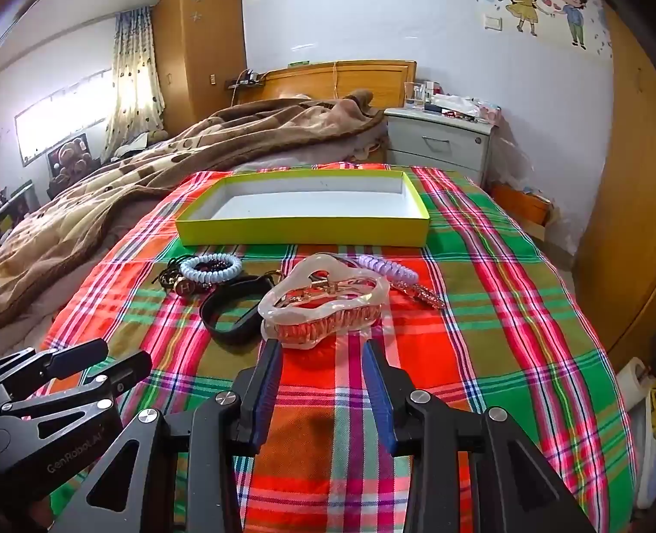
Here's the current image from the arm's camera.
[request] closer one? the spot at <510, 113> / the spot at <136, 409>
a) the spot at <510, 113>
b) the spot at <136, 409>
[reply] b
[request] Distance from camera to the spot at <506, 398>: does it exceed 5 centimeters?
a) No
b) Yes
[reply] b
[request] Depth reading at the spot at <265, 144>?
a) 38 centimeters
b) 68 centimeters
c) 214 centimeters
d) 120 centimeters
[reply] b
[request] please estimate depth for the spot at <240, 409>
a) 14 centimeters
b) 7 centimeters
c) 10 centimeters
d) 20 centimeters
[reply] b
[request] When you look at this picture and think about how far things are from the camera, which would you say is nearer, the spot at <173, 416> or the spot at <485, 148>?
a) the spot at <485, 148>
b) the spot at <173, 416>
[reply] b
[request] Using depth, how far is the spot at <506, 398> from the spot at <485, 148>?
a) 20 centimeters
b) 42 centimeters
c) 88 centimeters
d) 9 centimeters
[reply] c
